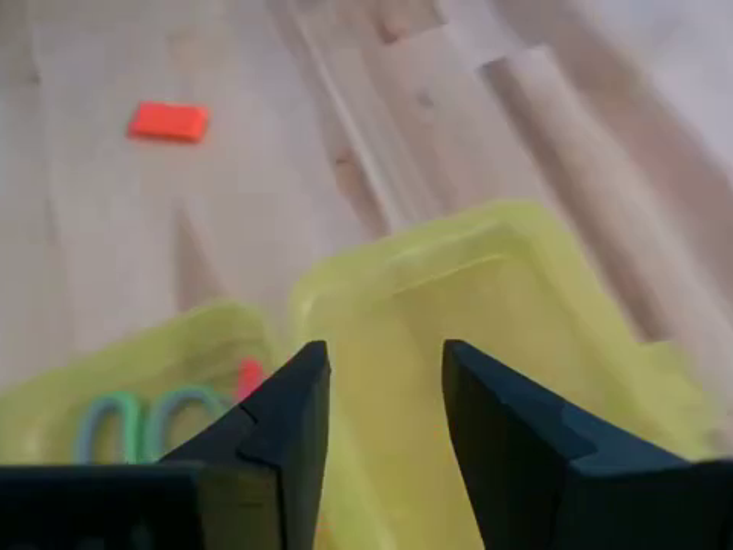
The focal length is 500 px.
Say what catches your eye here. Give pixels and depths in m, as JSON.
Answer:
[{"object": "scissors", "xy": [150, 420], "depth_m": 0.232}, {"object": "case", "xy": [519, 336], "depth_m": 0.243}]

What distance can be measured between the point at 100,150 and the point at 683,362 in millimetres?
343

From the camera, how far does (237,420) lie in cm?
6.9

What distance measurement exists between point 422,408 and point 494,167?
0.455 feet

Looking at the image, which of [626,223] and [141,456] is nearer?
[141,456]

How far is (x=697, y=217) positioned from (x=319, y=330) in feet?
0.665

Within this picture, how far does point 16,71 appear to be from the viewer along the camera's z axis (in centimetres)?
33.6

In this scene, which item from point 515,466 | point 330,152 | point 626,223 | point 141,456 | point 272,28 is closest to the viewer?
point 515,466

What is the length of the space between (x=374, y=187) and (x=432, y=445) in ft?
0.459

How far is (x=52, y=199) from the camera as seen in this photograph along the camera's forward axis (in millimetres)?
292

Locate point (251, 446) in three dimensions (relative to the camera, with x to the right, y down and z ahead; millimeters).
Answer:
(-14, 21, 61)

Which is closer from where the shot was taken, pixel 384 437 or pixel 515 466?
pixel 515 466

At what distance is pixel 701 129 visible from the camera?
0.923 feet

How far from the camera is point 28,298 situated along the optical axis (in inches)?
10.51

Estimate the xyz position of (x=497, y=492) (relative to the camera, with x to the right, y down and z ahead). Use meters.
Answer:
(0.020, 0.034, 0.078)

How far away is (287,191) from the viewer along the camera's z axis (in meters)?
0.283

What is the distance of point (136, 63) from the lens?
33.0cm

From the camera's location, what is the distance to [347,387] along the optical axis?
237 mm
